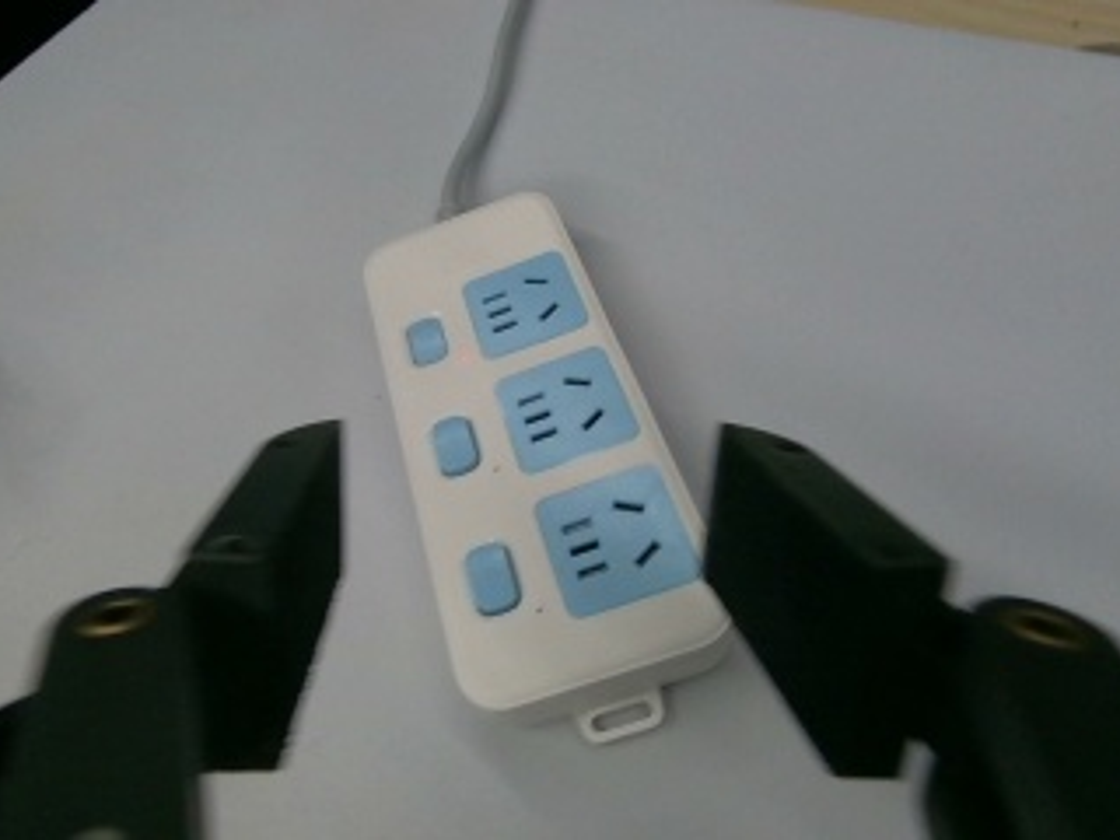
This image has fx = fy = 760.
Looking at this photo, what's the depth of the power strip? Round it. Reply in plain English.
The scene depth at the power strip is 20 cm.
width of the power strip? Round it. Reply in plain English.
To grasp the power strip, the gripper must open about 7 cm.
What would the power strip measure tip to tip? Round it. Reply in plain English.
Tip to tip, the power strip measures about 17 cm.
